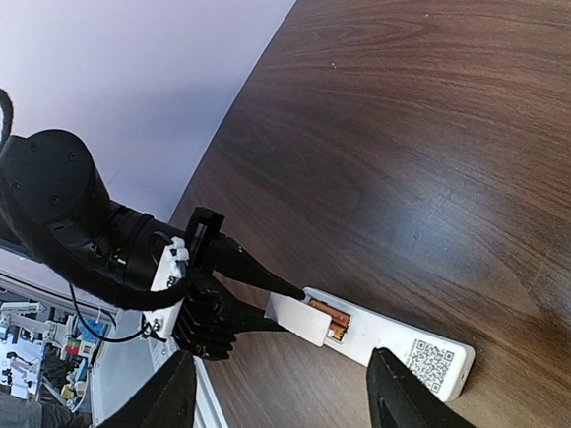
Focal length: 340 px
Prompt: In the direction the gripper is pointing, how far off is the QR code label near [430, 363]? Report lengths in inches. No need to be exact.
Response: 2 in

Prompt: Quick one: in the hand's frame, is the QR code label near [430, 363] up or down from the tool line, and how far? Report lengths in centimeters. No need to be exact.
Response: down: 7 cm

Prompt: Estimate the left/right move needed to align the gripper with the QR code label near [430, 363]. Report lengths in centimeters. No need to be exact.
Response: right: 9 cm

